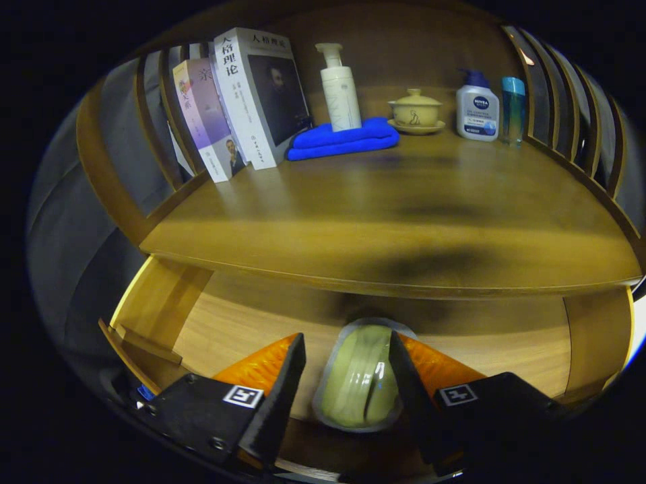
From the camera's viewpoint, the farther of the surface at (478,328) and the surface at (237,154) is the surface at (237,154).
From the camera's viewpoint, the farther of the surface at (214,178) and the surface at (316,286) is the surface at (214,178).
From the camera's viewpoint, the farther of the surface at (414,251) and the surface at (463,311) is the surface at (463,311).
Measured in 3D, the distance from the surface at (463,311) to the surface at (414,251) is 13.0 centimeters.
